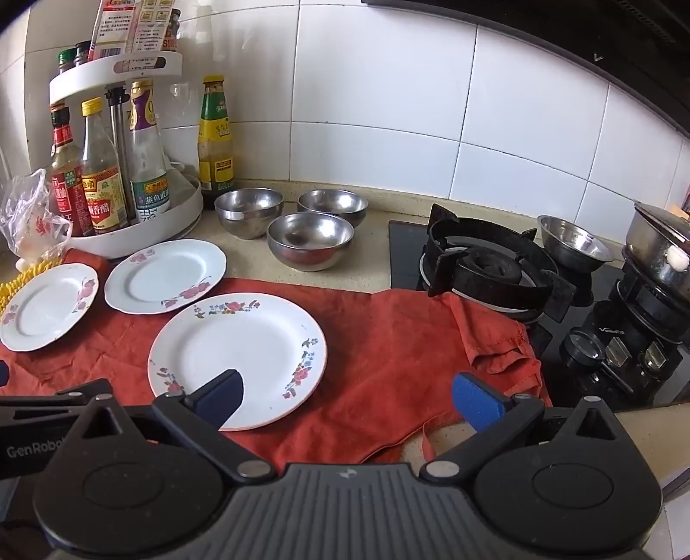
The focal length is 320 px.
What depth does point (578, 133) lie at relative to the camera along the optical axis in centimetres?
46.8

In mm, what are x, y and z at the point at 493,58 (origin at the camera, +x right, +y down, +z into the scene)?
(265, -435, 418)

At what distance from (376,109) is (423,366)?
46.1 cm

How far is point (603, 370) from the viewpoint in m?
0.295

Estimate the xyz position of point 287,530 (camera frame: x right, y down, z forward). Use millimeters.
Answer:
(-9, 37, 40)

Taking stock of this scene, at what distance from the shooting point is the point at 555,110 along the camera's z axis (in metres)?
0.453

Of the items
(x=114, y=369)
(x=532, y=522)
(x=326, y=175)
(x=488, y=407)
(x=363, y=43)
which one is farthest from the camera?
(x=326, y=175)

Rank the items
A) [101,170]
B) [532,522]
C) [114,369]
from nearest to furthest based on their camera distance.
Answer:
[532,522], [114,369], [101,170]

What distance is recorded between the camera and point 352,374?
28.4 cm

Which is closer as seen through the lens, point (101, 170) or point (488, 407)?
point (488, 407)

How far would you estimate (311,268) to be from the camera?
1.299ft

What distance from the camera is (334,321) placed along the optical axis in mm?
342

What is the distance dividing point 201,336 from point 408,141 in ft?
1.591

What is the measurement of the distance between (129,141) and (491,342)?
52.9 centimetres

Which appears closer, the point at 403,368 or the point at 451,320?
the point at 403,368

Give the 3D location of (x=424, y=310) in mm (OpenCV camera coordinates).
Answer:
(86, 14, 356)

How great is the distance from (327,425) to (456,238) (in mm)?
362

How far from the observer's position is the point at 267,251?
457 millimetres

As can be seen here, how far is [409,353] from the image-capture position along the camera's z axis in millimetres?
302

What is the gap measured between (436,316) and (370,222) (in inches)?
10.86

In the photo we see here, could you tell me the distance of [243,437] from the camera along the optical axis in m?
0.218

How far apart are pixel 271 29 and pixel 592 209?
2.527 feet

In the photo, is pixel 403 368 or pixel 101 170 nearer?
pixel 403 368
